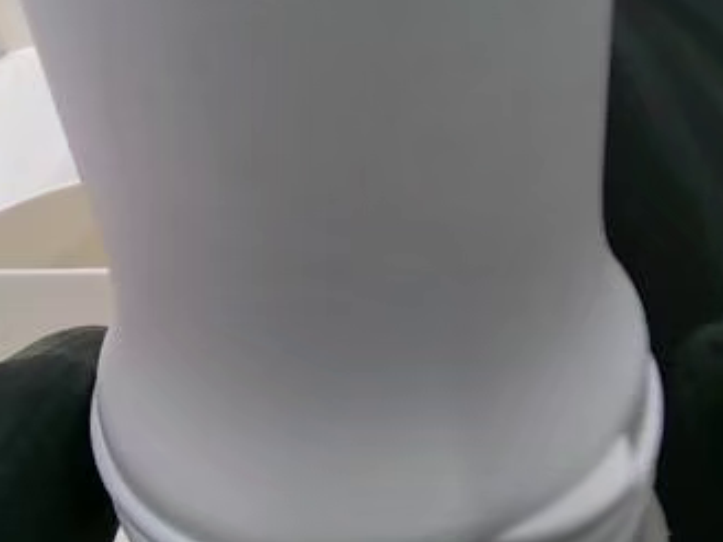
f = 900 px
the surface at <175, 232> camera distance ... 5.8cm.
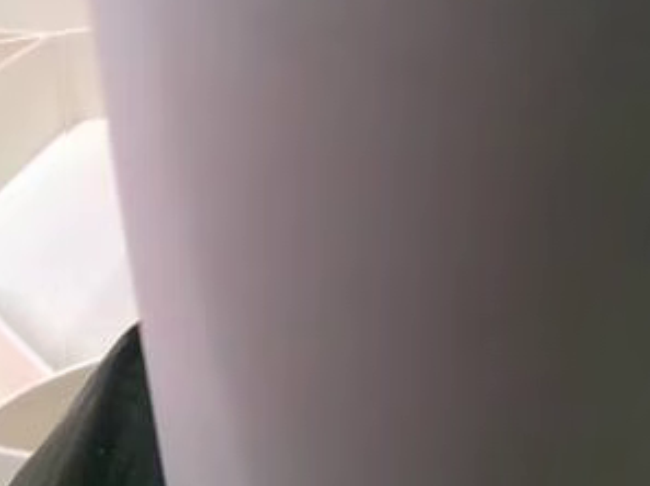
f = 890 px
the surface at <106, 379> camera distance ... 7.1cm.
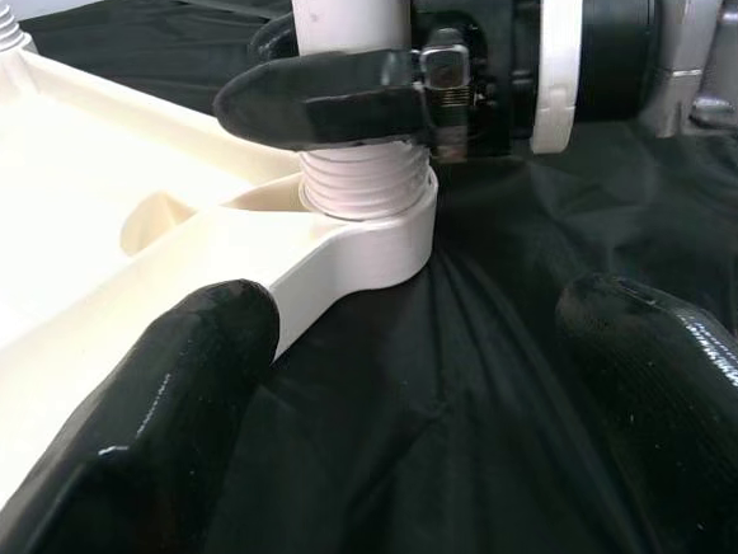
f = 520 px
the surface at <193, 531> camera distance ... 6.5cm.
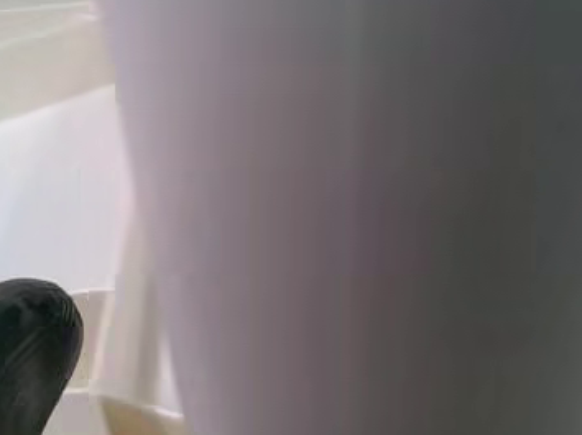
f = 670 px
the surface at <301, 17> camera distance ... 5.2cm.
